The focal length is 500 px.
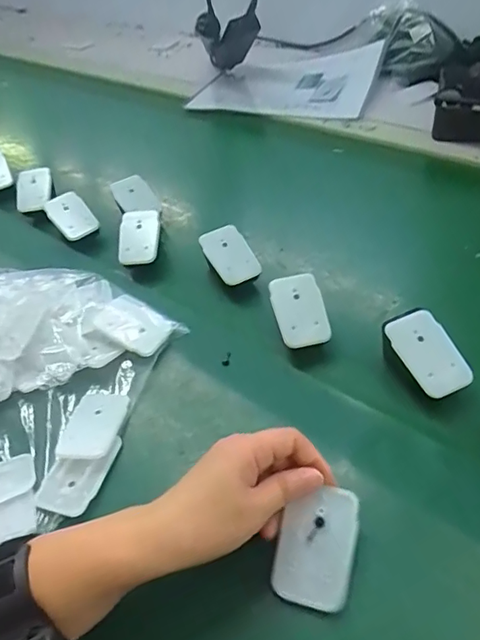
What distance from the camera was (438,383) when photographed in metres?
0.374

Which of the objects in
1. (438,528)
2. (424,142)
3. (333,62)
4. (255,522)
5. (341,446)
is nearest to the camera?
(255,522)

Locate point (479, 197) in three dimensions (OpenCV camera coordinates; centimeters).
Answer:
(32.4, -16.6, 67.5)

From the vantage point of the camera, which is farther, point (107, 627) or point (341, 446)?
point (341, 446)

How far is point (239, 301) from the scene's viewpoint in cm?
49.9

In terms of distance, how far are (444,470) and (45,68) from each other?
884mm

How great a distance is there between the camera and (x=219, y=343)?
45.8cm

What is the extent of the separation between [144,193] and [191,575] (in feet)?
1.415

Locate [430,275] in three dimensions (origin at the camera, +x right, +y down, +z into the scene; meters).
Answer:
(0.333, -0.078, 0.871)

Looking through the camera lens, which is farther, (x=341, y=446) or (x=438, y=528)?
(x=341, y=446)

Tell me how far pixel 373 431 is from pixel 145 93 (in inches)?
22.76

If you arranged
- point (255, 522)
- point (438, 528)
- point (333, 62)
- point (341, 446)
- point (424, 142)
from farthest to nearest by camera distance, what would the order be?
point (333, 62) → point (424, 142) → point (341, 446) → point (438, 528) → point (255, 522)

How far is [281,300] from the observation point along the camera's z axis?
0.438m

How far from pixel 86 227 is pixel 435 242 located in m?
0.556

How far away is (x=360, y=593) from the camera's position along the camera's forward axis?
0.312 metres

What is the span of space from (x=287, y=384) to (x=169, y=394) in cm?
9.9

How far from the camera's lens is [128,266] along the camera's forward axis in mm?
529

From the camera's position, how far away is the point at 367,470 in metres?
0.353

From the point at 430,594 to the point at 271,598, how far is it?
9.9cm

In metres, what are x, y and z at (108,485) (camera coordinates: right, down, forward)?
(-0.098, 0.123, 0.371)

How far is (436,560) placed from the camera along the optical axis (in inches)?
12.44

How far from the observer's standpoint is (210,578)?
31.0cm

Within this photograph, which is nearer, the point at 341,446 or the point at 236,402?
the point at 341,446
